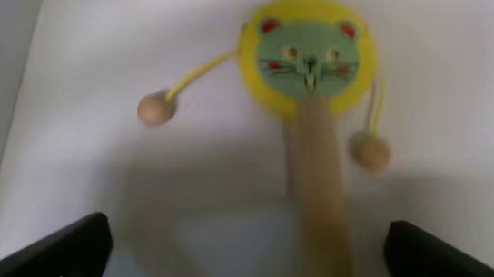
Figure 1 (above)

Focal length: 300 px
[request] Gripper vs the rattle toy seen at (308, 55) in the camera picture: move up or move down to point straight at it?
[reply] Up
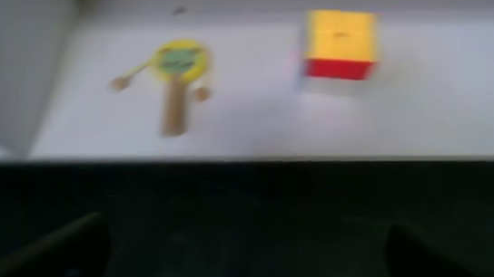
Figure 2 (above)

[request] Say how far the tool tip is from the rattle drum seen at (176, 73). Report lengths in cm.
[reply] 22.4 centimetres
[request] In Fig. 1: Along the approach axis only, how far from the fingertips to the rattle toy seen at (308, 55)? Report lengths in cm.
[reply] 4.2 centimetres
